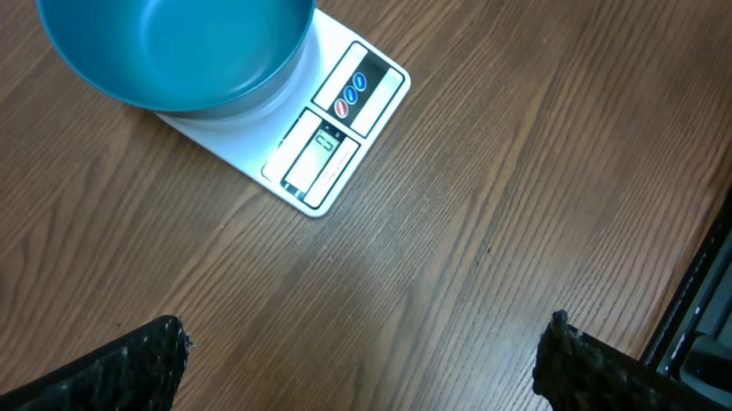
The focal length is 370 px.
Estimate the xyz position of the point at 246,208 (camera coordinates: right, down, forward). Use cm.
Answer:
(-10.2, 0.1, 31.3)

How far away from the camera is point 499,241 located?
32.9cm

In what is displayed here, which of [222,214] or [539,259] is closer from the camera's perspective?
[222,214]

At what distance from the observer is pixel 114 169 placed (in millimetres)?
307

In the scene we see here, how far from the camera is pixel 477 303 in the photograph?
12.65 inches

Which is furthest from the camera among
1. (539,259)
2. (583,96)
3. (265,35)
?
(583,96)

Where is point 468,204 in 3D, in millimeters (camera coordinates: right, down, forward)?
(89, -2, 330)

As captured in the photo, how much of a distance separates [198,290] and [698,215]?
1.504 ft

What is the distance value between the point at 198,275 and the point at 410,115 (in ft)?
0.74

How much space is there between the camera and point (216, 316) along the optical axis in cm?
30.1

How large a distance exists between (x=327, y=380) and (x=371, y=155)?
0.631 ft

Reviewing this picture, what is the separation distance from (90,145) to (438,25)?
1.062 feet

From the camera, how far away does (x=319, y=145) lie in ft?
1.00

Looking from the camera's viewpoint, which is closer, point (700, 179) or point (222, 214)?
point (222, 214)

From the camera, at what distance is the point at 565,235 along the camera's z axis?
33.5 centimetres

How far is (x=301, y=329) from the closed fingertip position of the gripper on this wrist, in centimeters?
22.7

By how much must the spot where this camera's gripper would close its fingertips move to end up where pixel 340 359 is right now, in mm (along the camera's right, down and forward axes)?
(-22, 92, 210)

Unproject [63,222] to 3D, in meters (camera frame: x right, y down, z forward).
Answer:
(-0.248, 0.012, 0.299)

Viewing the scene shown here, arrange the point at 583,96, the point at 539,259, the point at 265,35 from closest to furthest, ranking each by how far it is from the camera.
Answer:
the point at 265,35, the point at 539,259, the point at 583,96

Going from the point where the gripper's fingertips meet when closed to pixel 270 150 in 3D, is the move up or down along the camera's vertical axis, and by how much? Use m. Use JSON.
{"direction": "up", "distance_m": 0.079}

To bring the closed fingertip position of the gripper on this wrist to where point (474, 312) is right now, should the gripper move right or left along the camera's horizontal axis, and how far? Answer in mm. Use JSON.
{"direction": "right", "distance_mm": 93}

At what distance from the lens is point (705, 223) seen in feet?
1.14

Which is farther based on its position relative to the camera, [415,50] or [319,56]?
[415,50]

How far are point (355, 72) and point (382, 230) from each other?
13.6 cm

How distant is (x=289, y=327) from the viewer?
0.30 m

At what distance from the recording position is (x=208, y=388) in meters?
0.29

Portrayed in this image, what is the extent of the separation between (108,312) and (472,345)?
0.30 meters
